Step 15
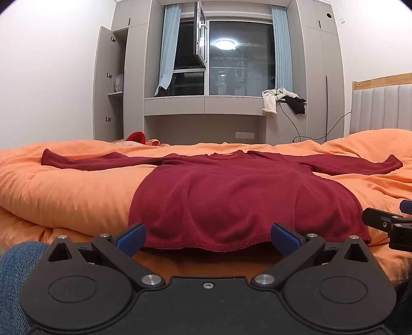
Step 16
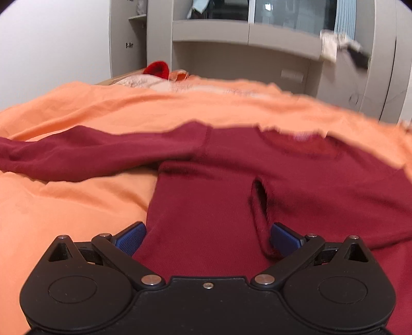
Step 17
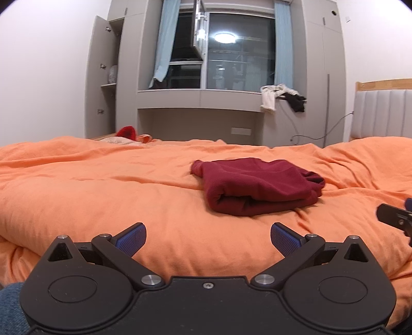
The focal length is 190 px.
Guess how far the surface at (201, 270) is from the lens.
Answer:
around 19 cm
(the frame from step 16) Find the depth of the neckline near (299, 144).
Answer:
around 34 cm
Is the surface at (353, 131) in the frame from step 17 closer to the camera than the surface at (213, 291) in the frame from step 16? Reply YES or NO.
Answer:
NO
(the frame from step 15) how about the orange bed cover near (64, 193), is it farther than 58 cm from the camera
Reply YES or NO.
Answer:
NO
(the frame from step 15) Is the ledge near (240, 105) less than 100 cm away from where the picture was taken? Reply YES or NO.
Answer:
NO
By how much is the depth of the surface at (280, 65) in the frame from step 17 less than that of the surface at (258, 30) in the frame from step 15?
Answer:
33 cm
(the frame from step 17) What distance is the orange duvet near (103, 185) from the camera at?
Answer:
around 32 cm
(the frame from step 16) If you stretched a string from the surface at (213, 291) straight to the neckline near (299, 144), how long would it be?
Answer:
around 34 cm
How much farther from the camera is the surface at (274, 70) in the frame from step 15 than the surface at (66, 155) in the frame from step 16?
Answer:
252 cm
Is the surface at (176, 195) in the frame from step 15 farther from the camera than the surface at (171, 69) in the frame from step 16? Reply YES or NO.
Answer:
NO
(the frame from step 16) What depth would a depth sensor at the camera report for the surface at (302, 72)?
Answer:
around 191 cm
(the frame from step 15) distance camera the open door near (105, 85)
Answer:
around 215 cm
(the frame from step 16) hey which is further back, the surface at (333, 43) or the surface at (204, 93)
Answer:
the surface at (333, 43)
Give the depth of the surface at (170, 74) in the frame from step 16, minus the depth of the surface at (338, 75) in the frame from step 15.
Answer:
-60 cm
